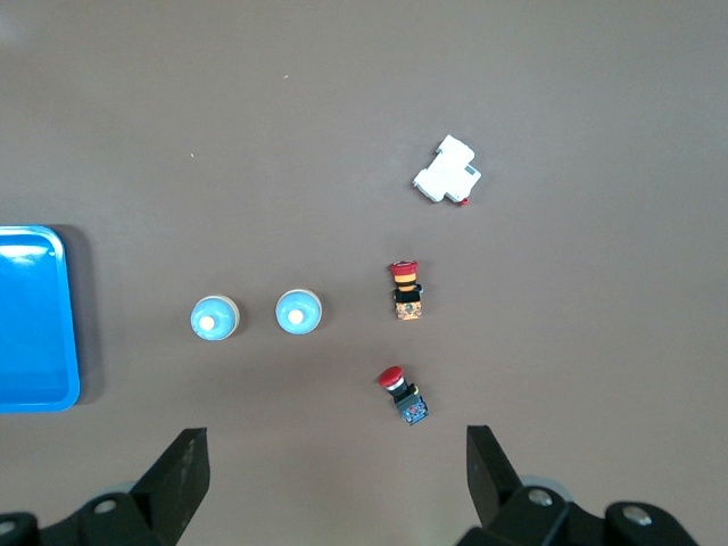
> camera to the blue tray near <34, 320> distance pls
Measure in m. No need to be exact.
0.63 meters
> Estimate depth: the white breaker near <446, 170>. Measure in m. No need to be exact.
0.57 meters
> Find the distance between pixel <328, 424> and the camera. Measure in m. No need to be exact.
0.65 meters
